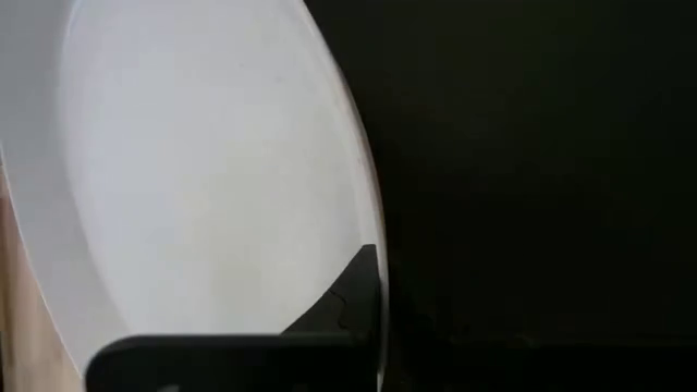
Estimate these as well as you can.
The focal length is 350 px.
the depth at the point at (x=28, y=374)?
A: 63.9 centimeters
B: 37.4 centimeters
B
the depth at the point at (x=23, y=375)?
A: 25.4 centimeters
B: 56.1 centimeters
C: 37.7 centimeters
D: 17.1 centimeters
C
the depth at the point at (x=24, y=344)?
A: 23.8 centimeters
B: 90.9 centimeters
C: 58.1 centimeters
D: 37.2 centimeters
D
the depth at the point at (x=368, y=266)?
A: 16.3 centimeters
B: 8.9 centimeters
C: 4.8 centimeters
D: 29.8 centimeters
B
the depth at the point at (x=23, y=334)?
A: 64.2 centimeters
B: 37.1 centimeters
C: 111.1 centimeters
B
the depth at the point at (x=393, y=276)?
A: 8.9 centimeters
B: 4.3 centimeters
A
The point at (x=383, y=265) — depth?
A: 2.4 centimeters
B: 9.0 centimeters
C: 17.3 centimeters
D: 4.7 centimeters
B
